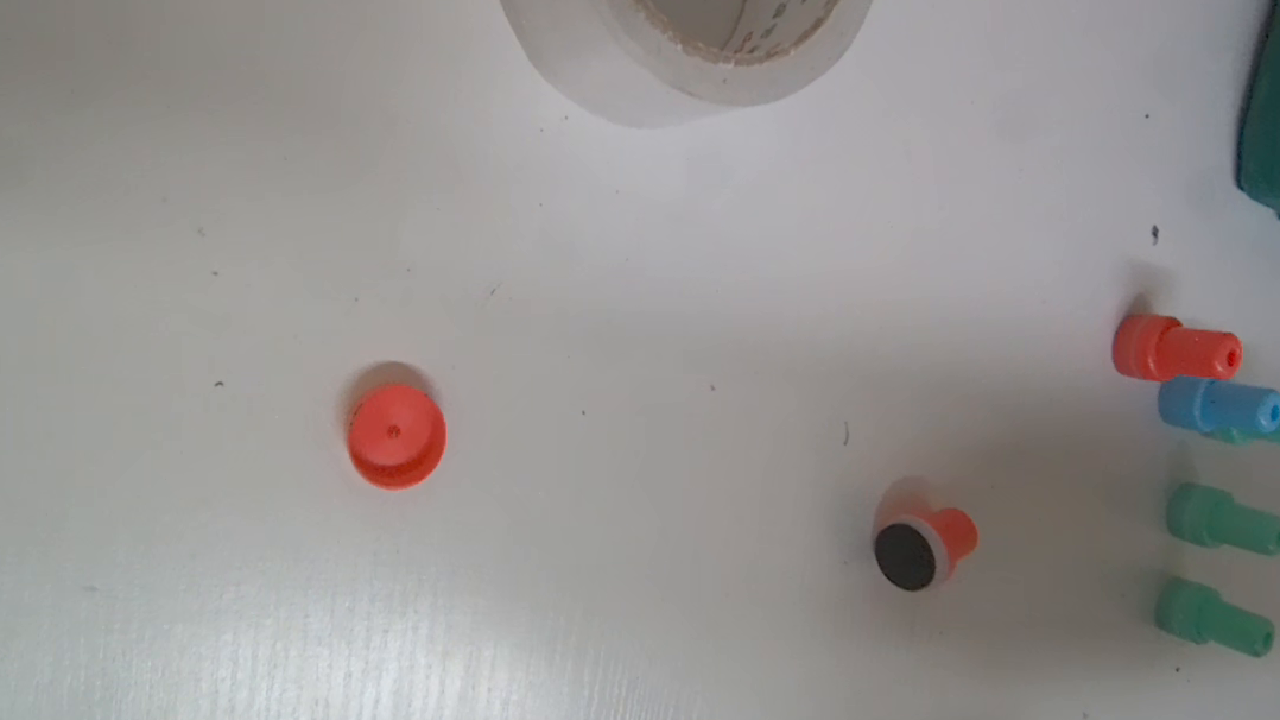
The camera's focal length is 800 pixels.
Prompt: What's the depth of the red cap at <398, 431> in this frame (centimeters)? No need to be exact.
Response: 22 centimeters

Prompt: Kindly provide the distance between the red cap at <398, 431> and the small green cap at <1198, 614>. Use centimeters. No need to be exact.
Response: 38 centimeters

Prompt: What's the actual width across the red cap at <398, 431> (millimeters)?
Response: 26 millimeters

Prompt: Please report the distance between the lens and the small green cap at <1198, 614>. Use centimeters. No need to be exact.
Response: 37 centimeters

